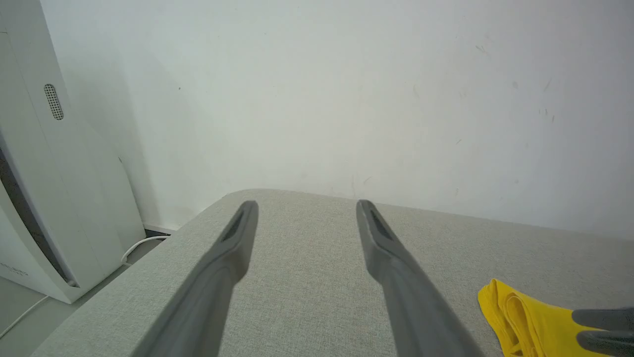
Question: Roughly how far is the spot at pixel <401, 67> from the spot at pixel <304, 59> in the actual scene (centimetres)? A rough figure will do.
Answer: The distance is about 22 centimetres.

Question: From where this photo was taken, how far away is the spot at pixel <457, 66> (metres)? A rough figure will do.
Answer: Roughly 0.51 metres.

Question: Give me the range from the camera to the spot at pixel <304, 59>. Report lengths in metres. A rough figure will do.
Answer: That's 0.58 metres.

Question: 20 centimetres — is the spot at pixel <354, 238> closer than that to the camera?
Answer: No.

